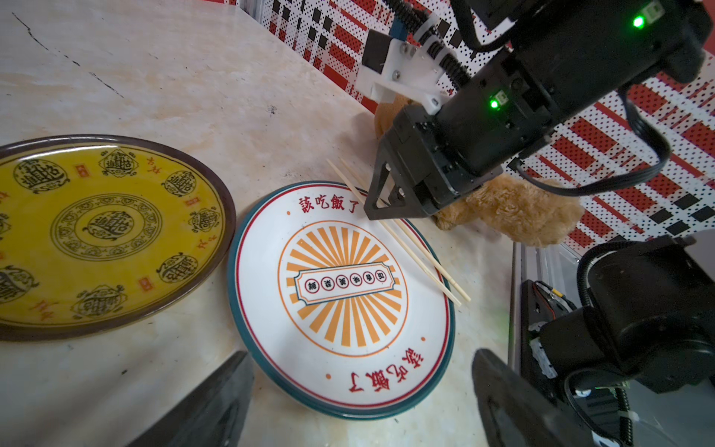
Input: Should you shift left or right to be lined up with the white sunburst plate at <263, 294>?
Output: left
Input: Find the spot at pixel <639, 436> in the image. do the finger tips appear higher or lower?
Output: higher
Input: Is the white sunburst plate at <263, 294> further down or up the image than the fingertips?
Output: up
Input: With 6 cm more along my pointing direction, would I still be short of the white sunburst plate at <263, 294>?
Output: yep
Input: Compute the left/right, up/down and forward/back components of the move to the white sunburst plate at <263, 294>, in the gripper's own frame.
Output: left: 7.1 cm, then down: 3.9 cm, then forward: 7.8 cm
